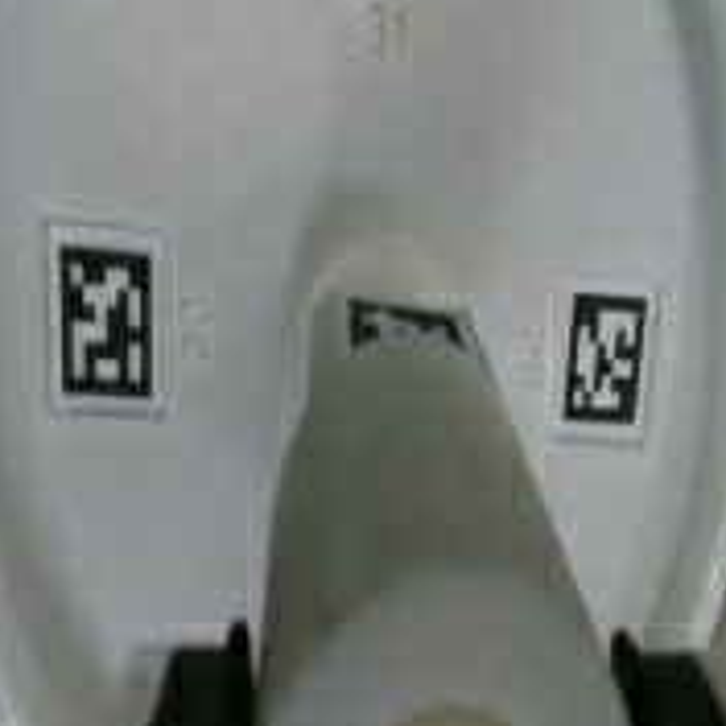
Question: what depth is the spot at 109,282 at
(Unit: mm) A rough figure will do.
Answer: 153

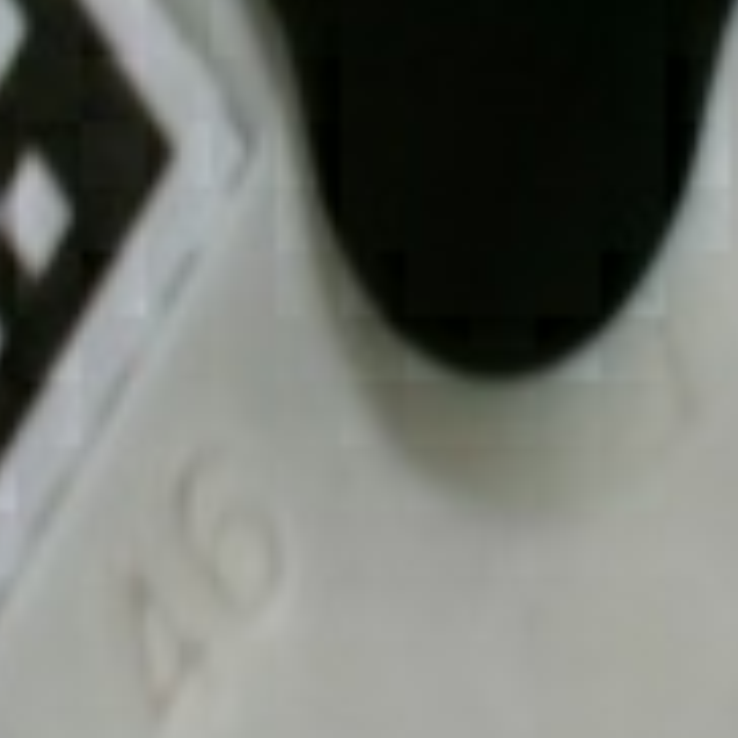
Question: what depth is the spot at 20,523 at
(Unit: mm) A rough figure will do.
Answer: 65

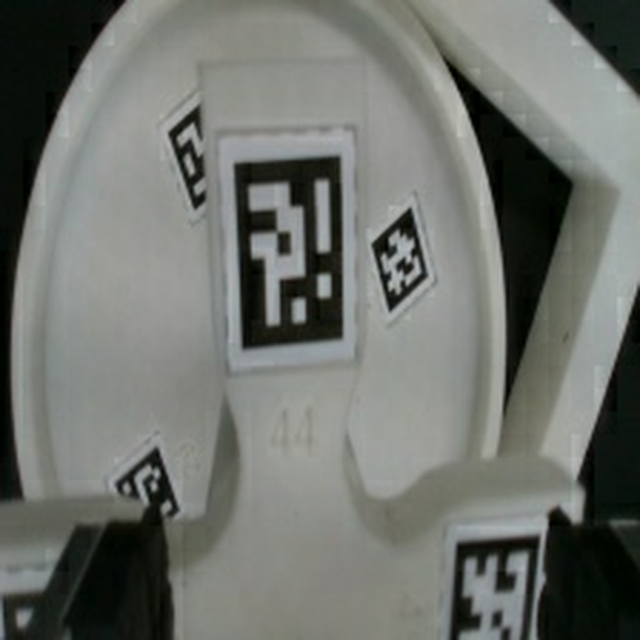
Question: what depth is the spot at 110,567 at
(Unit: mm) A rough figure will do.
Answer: 69

